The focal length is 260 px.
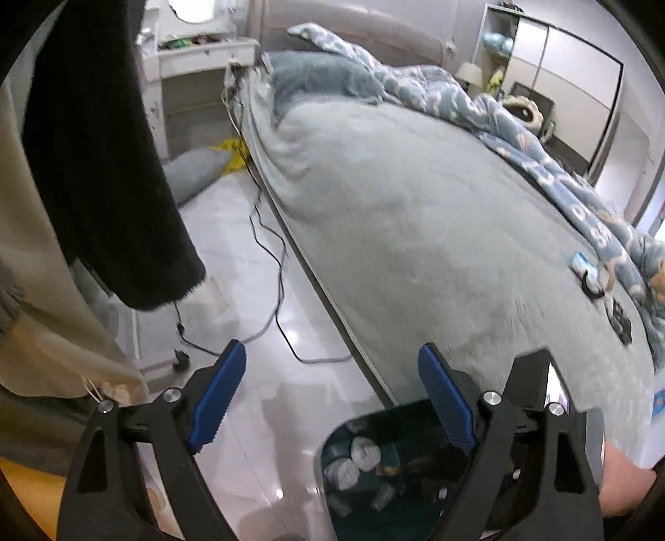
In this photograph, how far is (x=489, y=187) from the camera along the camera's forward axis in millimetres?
380

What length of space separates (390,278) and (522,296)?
0.638 feet

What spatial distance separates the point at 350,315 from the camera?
512 millimetres

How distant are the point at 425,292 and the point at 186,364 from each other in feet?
1.751

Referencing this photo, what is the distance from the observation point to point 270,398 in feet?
1.678

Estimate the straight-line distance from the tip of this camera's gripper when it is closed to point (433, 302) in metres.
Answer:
0.222

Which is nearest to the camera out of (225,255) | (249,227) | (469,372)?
(469,372)

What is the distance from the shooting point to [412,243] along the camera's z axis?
0.336 meters

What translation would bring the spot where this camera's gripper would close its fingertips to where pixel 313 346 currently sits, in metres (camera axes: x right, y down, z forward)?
(-0.041, 0.137, 0.482)

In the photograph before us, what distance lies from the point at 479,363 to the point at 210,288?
2.216 feet

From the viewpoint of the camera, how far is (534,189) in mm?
473

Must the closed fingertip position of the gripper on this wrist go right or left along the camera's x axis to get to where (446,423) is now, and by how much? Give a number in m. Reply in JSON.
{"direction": "right", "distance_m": 0.043}

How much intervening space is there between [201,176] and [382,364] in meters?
1.027

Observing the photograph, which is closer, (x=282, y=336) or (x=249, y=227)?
(x=282, y=336)

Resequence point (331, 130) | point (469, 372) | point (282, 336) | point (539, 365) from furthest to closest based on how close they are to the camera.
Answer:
1. point (282, 336)
2. point (331, 130)
3. point (469, 372)
4. point (539, 365)

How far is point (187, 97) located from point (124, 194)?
4.455 ft

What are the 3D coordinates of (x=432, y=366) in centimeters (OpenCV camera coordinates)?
(4.3, 3.8, 9.7)

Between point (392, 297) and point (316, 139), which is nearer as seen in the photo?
point (392, 297)

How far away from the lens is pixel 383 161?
0.398m

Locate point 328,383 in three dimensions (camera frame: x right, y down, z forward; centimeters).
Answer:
(-0.5, 24.8, 55.4)

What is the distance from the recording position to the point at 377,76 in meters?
0.824

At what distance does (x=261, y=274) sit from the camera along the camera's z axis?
0.735 metres

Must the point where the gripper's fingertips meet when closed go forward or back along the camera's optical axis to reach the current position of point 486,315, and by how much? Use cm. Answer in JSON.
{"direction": "forward", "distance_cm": 11.9}

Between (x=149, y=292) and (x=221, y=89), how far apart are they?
1375 millimetres

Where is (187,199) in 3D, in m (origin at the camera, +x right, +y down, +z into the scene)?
(-0.602, -0.322, 0.920)

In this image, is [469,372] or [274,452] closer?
[469,372]

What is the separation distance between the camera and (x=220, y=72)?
3.013 feet
